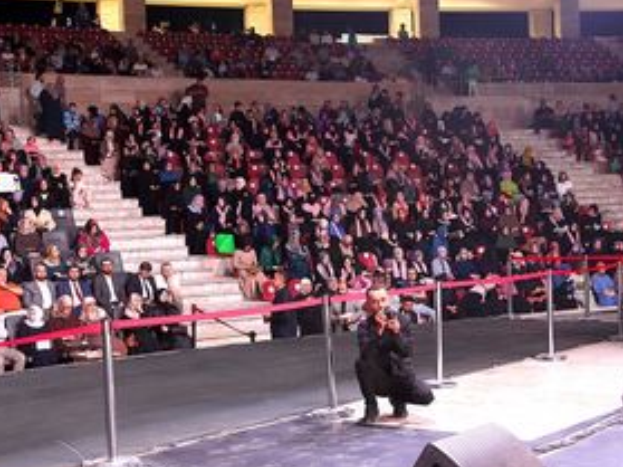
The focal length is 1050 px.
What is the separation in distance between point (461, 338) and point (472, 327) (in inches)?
47.9

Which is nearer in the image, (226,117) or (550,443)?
(550,443)

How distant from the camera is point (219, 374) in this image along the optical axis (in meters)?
10.1

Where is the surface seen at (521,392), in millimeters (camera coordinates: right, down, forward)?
(1729, 1305, 8495)

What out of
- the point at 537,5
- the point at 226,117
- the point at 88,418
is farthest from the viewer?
the point at 537,5

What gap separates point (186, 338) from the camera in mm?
12578

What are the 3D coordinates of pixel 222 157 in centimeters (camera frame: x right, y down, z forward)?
(-146, -124, 1740)

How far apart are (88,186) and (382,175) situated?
206 inches

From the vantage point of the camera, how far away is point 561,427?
22.9ft

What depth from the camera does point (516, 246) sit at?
672 inches

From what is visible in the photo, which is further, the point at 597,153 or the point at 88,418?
the point at 597,153

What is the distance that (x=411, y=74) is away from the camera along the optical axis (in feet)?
86.8

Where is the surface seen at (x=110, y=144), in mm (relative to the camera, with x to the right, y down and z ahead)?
(-3299, -1455, 17463)

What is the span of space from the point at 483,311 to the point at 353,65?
11498 mm

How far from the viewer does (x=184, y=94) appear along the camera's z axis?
2142 centimetres

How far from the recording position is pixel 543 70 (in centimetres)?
2802

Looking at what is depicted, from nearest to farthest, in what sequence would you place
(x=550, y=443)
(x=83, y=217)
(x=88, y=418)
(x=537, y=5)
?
(x=550, y=443), (x=88, y=418), (x=83, y=217), (x=537, y=5)

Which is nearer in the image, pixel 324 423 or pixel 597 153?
pixel 324 423

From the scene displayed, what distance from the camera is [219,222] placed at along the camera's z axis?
1555cm

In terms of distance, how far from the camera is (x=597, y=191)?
22.0 m

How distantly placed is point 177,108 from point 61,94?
84.7 inches

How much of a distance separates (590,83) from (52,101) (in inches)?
562

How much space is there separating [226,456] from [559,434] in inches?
85.7
